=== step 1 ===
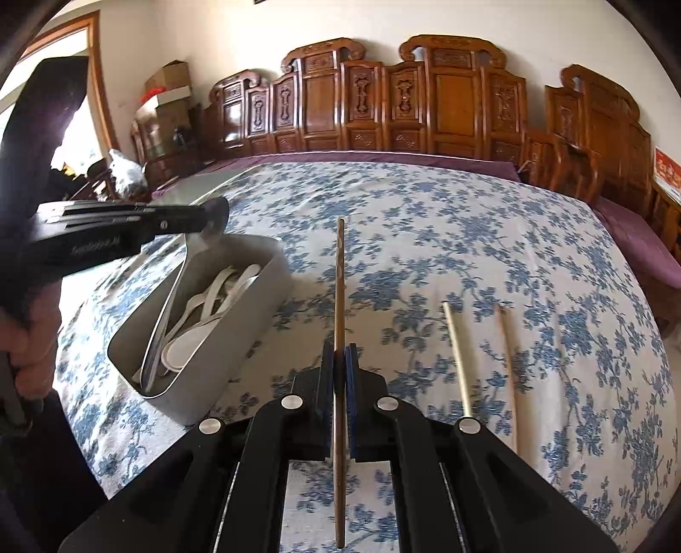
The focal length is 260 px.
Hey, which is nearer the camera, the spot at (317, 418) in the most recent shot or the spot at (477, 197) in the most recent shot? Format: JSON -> {"result": "spot at (317, 418) in the most recent shot"}
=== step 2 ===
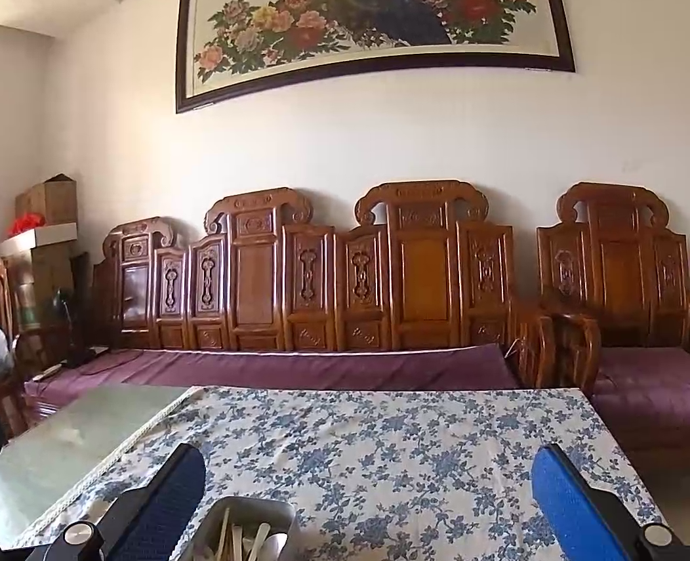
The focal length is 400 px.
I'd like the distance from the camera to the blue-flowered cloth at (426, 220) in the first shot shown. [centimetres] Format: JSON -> {"result_cm": 37.3}
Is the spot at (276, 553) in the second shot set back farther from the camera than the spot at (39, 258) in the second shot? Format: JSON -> {"result": false}
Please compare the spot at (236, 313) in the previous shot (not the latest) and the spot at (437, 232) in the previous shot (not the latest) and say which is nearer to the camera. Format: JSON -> {"result": "spot at (236, 313) in the previous shot (not the latest)"}
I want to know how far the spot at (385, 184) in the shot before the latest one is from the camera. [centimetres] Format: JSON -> {"result_cm": 49.5}
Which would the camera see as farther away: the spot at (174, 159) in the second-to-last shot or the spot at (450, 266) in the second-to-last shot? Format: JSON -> {"result": "spot at (174, 159) in the second-to-last shot"}
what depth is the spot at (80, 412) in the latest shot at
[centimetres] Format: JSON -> {"result_cm": 88.2}
